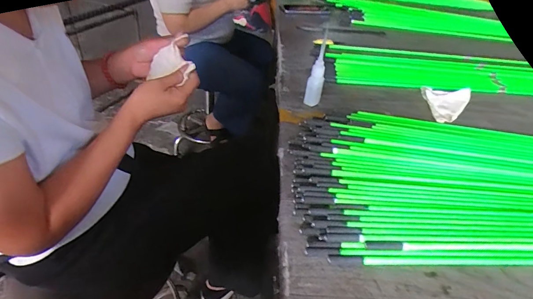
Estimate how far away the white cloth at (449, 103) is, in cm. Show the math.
Edge pixels: (421, 93), (471, 93)
Physical size ≈ 10.1 cm
Size in the image = 471 − 421 = 50 px
Focal length ≈ 330 px
Distance = focal length × physical size ÷ size in the image = 330 × 10.1 ÷ 50 = 66.7 cm
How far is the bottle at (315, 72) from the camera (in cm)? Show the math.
Edge pixels: (327, 28), (310, 106)
Physical size ≈ 14.4 cm
Size in the image = √((327 − 310)² + (106 − 28)²) = 80 px
Distance = focal length × physical size ÷ size in the image = 330 × 14.4 ÷ 80 = 59.4 cm
